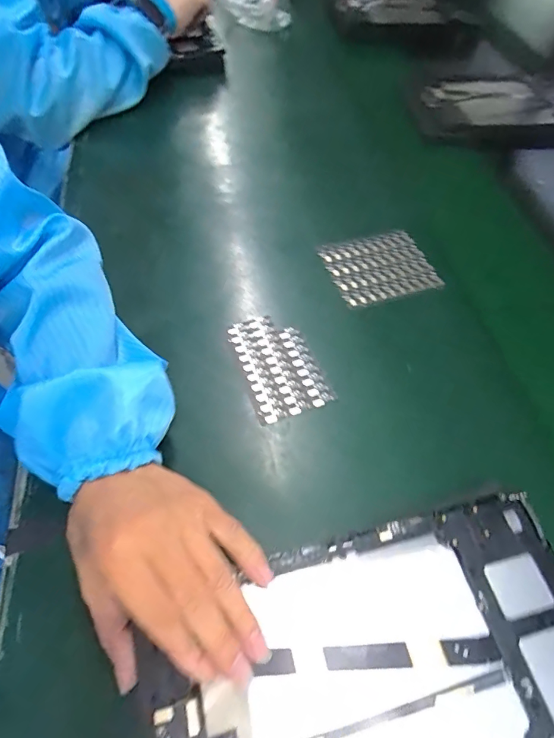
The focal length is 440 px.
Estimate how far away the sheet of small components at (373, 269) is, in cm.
42.7
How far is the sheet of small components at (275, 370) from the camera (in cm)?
36.1
